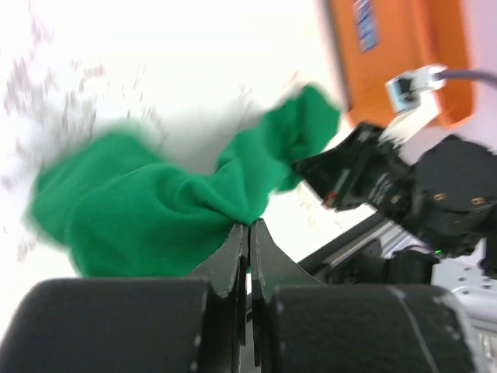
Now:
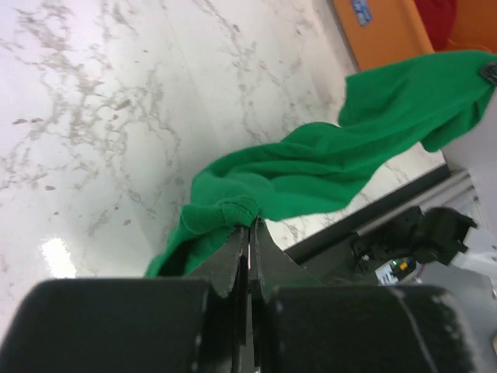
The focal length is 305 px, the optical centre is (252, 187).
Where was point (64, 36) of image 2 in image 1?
out of view
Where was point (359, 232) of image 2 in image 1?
[332, 263]
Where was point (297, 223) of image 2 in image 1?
hidden
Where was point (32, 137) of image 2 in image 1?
out of view
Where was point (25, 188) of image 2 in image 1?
out of view
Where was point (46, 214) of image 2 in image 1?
out of view
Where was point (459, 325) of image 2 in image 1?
on the gripper
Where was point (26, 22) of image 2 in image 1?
out of view
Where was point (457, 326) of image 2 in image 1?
on the gripper
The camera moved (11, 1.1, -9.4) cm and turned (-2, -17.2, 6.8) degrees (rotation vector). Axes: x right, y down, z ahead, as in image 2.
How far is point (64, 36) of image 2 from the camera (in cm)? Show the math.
In image 1: out of view, so can't triangulate
Depth by eye ≈ 41.4 cm
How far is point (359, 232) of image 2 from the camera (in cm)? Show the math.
In image 1: (332, 263)
Lens distortion: small
Corrected for the turn = (332, 263) rotated by (2, 17.2, -6.8) degrees = (450, 245)
Disparity in x = 450 - 359 = 91 px
Pixels from centre = 450 - 252 = 198 px
Depth = (focal length × move right - pixels from centre × move ahead) / disparity = (305 × 11 - 198 × (-9.4)) / 91 = (3355 - (-1861.2)) / 91 = 5216.2 / 91 = 57.3 cm
